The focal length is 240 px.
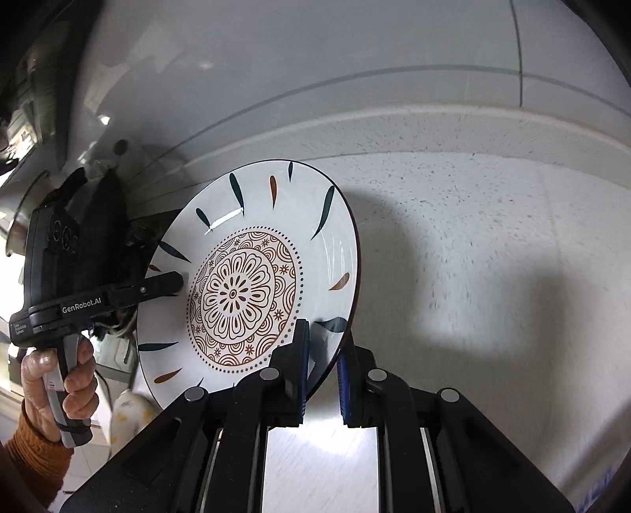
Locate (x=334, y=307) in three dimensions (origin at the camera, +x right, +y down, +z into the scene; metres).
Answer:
(0.009, 0.021, 0.121)

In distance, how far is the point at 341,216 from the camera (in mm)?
133

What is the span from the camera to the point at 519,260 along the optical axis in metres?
0.130

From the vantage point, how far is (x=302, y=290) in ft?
0.485

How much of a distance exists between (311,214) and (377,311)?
0.081 m

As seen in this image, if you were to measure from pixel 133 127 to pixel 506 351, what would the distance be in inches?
22.87

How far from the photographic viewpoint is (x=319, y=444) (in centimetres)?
13.5

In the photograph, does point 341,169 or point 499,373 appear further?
point 341,169

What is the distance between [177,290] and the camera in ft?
0.665

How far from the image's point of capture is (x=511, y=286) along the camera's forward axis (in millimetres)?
127

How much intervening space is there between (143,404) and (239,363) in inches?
8.43

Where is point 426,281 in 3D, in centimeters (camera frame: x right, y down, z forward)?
(7.7, 1.1, 15.8)

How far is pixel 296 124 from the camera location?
0.249m

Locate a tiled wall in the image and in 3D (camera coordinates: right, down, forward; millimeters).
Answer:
(355, 59), at (36, -192, 164)

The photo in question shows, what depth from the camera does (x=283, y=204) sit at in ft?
0.586

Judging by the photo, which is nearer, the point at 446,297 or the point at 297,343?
the point at 297,343

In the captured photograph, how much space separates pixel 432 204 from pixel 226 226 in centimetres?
18.2

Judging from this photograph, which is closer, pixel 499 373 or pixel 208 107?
pixel 499 373
